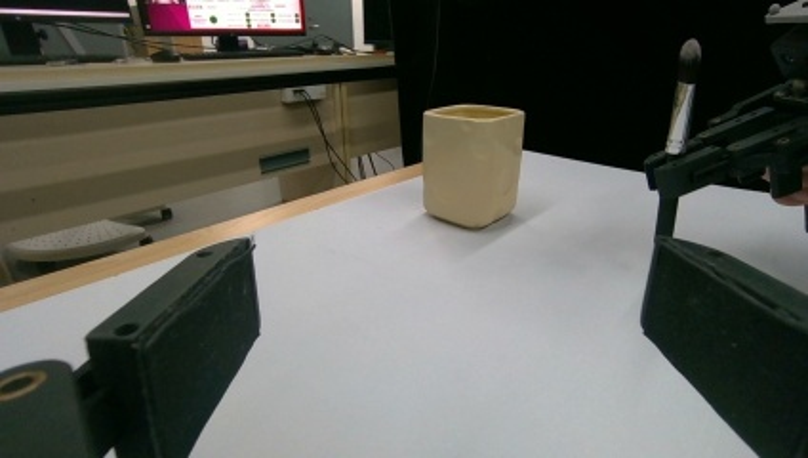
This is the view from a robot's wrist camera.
Query: is the cup near (473, 132) thinner than 6 centimeters across
A: No
B: Yes
Result: A: No
Query: which one is more distant the cup near (473, 132) or the makeup brush near (688, 54)
A: the makeup brush
B: the cup
Result: B: the cup
Query: For the log: distance between the cup near (473, 132) and the makeup brush near (688, 54)?
A: 16.5 centimeters
B: 4.4 centimeters
C: 6.8 centimeters
D: 10.6 centimeters
Result: A: 16.5 centimeters
